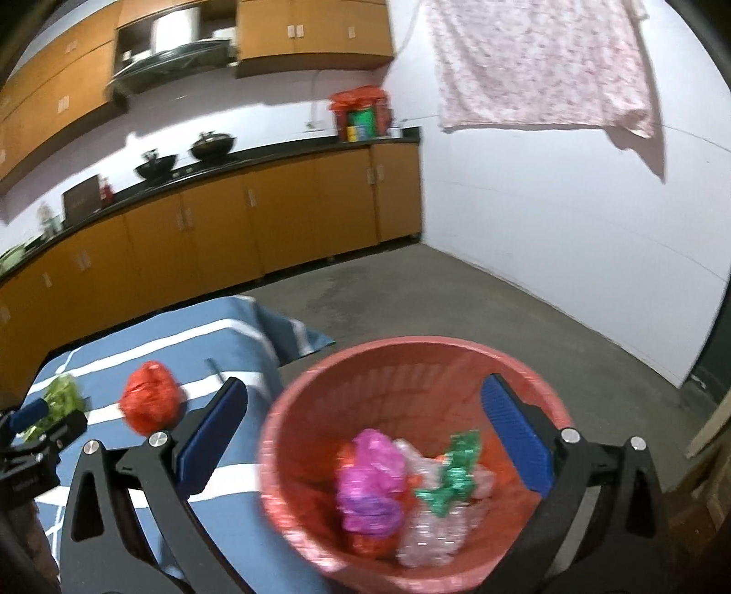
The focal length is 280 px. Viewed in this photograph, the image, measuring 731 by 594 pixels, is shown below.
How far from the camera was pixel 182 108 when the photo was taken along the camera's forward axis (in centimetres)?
134.2

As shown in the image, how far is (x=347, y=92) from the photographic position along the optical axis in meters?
1.728

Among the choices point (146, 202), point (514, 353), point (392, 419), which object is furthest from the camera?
point (146, 202)

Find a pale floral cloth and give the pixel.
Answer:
[543, 63]

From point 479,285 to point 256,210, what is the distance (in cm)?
129.8

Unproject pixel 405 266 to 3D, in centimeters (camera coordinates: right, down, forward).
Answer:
(24.4, -19.3, 173.1)

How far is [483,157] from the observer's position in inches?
49.96

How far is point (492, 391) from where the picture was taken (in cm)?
10.1

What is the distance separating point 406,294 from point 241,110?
1.735m

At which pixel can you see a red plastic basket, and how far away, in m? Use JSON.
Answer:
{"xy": [462, 360], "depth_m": 0.311}

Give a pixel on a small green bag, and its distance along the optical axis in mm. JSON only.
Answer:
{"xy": [452, 475], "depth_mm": 231}

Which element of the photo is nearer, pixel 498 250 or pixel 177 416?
pixel 177 416

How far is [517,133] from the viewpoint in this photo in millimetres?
1015

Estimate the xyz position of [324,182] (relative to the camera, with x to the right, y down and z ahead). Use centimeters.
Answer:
(-24.2, -68.0, 155.9)

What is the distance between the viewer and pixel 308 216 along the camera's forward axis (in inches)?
63.33

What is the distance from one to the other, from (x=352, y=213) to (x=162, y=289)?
1.270m

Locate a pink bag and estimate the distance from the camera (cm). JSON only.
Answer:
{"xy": [370, 479], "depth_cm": 22.0}

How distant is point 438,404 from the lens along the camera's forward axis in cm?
34.5

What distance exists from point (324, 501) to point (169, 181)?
1.652m

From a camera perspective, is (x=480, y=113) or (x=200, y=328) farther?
(x=480, y=113)

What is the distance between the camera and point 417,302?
1353mm
